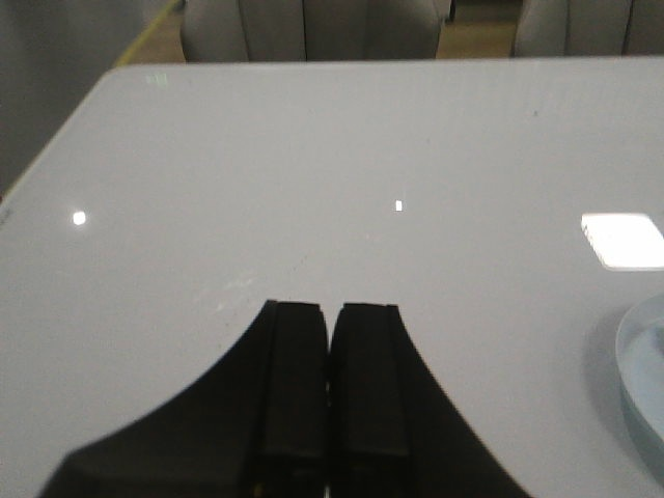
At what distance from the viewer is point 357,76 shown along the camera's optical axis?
804mm

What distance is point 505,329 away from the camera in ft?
1.31

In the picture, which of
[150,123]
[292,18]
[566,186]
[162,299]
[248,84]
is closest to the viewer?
[162,299]

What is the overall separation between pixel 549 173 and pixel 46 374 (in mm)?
524

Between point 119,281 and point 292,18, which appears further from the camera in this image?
point 292,18

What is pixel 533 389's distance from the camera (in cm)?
35.7

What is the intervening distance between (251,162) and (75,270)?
23.1 centimetres

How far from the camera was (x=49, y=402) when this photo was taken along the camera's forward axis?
355 millimetres

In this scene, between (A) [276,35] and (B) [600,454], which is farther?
(A) [276,35]

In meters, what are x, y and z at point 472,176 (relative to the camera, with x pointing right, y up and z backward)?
(0.157, 0.055, -0.574)

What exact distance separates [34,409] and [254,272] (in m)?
0.19

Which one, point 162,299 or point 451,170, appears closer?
point 162,299

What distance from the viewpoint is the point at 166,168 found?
1.967 ft

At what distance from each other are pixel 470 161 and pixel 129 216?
1.263 feet

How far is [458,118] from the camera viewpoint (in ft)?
2.25

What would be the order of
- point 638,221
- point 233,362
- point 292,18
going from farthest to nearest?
point 292,18, point 638,221, point 233,362

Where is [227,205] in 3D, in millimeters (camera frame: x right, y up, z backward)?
(-111, 21, -538)

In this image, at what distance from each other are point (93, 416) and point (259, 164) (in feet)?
1.10

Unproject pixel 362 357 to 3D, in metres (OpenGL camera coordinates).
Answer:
(0.005, -0.024, -0.093)

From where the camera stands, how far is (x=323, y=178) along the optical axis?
57.7 cm

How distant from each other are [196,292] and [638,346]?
0.35 m

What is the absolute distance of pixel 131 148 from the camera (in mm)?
639

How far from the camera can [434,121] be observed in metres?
0.68
